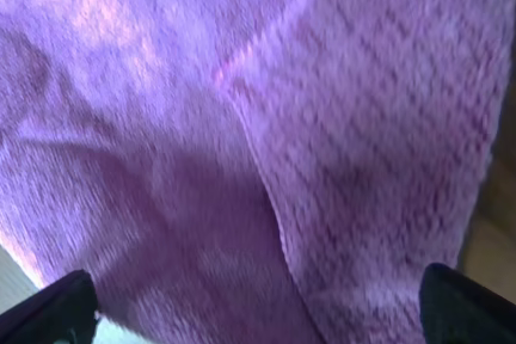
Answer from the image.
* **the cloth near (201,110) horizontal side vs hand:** left
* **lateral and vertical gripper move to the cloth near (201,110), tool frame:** left 0.015 m, up 0.034 m
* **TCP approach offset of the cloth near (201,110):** 0.043 m
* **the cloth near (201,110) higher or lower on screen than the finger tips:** higher
